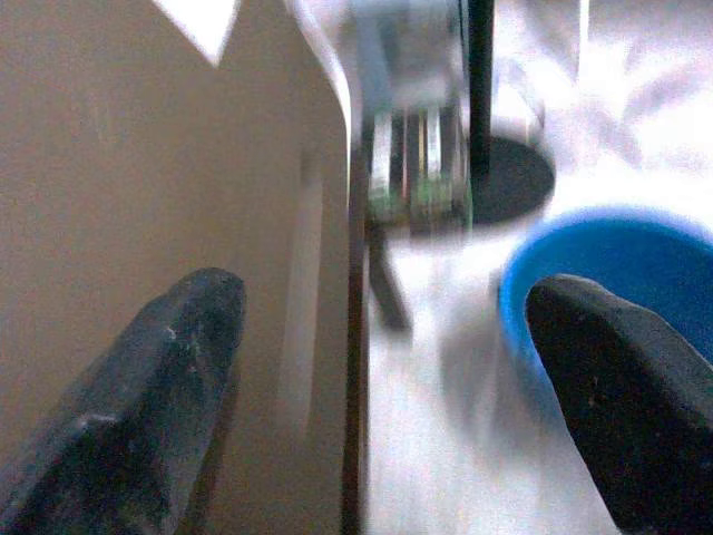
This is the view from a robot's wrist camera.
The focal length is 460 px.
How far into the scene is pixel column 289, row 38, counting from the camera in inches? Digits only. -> 10.1
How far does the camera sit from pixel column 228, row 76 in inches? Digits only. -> 7.2
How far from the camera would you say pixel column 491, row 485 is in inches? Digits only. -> 25.2
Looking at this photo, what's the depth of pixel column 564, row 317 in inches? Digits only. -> 3.4
